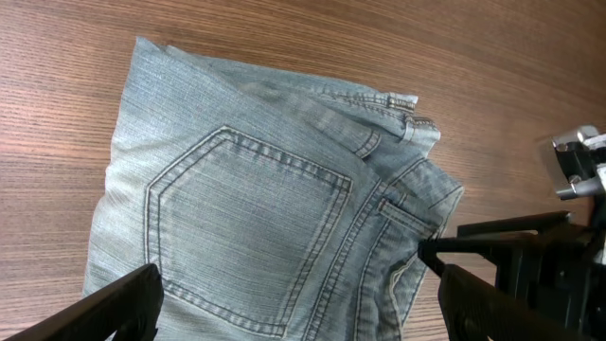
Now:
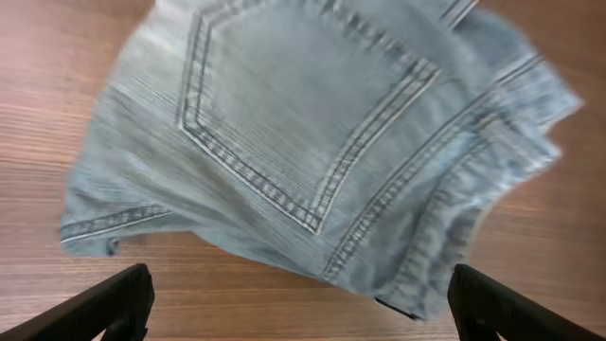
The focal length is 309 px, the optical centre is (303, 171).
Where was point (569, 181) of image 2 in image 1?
[512, 164]
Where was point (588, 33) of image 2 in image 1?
[520, 35]
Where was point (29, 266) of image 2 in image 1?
[14, 254]
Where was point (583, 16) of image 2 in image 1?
[515, 20]
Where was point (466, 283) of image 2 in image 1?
on the gripper
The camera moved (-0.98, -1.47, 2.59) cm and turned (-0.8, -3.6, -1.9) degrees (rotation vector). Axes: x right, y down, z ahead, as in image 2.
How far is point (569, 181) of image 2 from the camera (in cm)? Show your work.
In image 1: (512, 164)
Lens distortion: small
Corrected for the turn = (512, 164) rotated by (0.8, 3.6, 1.9) degrees = (542, 167)
Shift in x = 542 − 569 = -27 px
Pixels from centre = 542 − 303 = 239 px
Depth = (focal length × move right − pixels from centre × move ahead) ÷ shift = (309 × (-0.98) − 239 × 2.59) ÷ (-27) = (-302.82 − 619.01) ÷ (-27) = -921.83 ÷ (-27) = 34.1 cm
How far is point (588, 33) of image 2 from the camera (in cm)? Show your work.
In image 1: (520, 35)
Lens distortion: small
Corrected for the turn = (520, 35) rotated by (0.8, 3.6, 1.9) degrees = (557, 31)
Shift in x = 557 − 588 = -31 px
Pixels from centre = 557 − 303 = 254 px
Depth = (focal length × move right − pixels from centre × move ahead) ÷ shift = (309 × (-0.98) − 254 × 2.59) ÷ (-31) = (-302.82 − 657.86) ÷ (-31) = -960.68 ÷ (-31) = 31.0 cm
